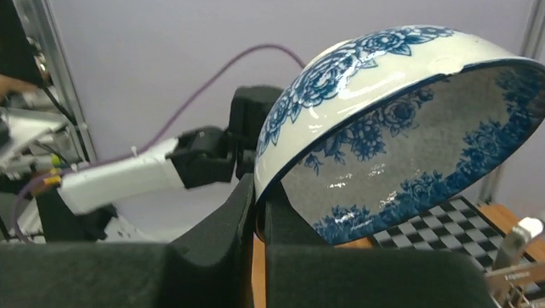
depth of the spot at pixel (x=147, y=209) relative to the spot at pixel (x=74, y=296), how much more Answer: Around 89.1cm.
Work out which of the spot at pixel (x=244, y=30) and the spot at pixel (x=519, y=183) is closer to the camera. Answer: The spot at pixel (x=244, y=30).
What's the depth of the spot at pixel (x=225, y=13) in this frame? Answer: Around 70.5cm.
